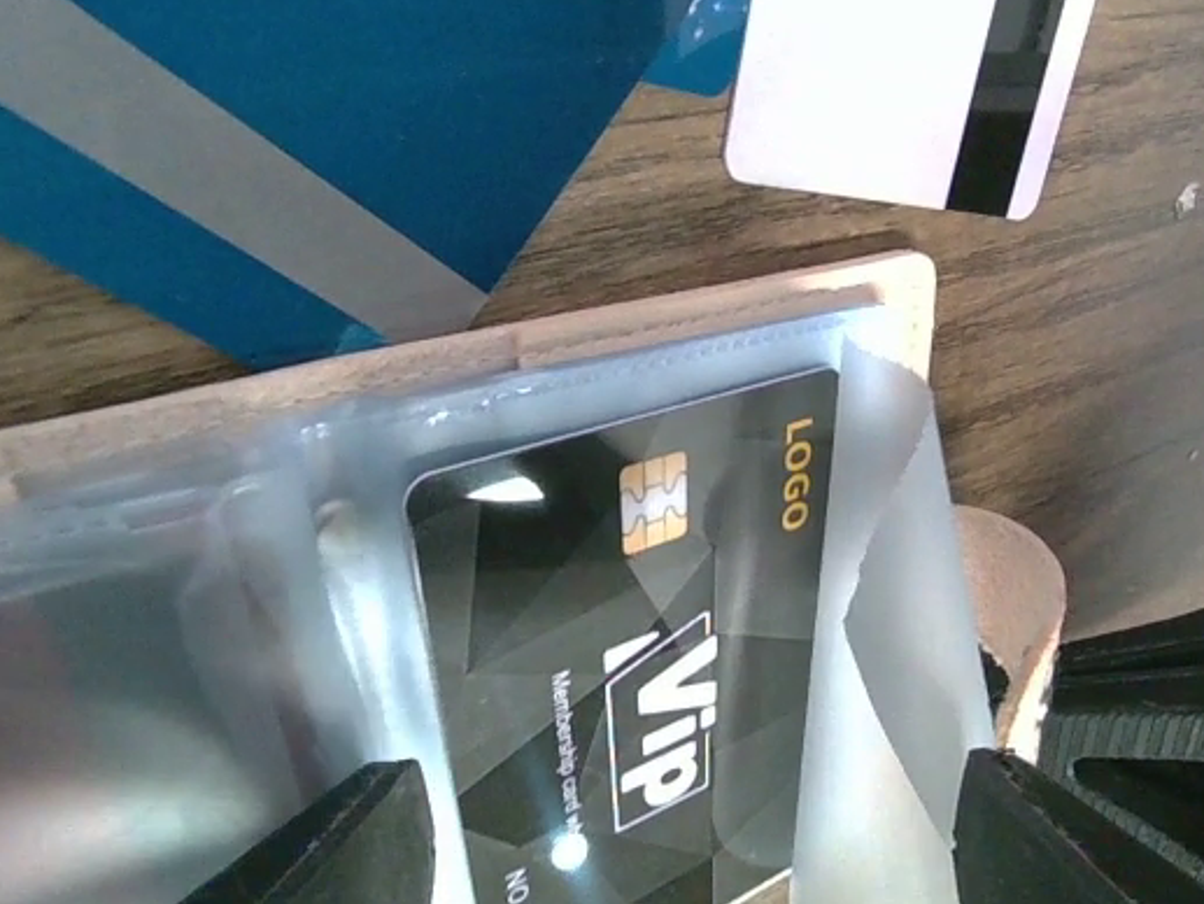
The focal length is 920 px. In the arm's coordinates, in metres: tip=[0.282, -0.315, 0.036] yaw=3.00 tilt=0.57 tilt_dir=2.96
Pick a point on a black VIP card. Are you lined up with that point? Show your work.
Black VIP card: pixel (620, 576)
Going straight down, the gripper lands at: (605, 705)
Error right in the picture ≈ 0.003 m
Error up in the picture ≈ 0.018 m
Picture right, in the arm's axes = (cos(yaw), sin(yaw)) = (cos(3.00), sin(3.00)) = (-0.990, 0.141)
Picture up, in the arm's axes = (-sin(yaw), cos(yaw)) = (-0.141, -0.990)
Move = error right * picture right + error up * picture up = 0.003 * (-0.990, 0.141) + 0.018 * (-0.141, -0.990) = (-0.006, -0.017) m
New position = tip + move = (0.282, -0.315) + (-0.006, -0.017) = (0.276, -0.332) m
Distance to move = sqrt((-0.006)^2 + (-0.017)^2) = 0.018 m
Lined up (within 0.02 m)? 0.018 < 0.02, so yes
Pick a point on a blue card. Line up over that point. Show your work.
Blue card: pixel (289, 126)
Going straight down, the gripper lands at: (605, 705)
Error right in the picture ≈ -0.023 m
Error up in the picture ≈ 0.066 m
Picture right, in the arm's axes = (cos(yaw), sin(yaw)) = (cos(3.00), sin(3.00)) = (-0.990, 0.141)
Picture up, in the arm's axes = (-sin(yaw), cos(yaw)) = (-0.141, -0.990)
Move = error right * picture right + error up * picture up = -0.023 * (-0.990, 0.141) + 0.066 * (-0.141, -0.990) = (0.013, -0.069) m
New position = tip + move = (0.282, -0.315) + (0.013, -0.069) = (0.295, -0.384) m
Distance to move = sqrt(0.013^2 + (-0.069)^2) = 0.070 m
Lined up to begin with (within 0.02 m)? 0.070 >= 0.02, so no
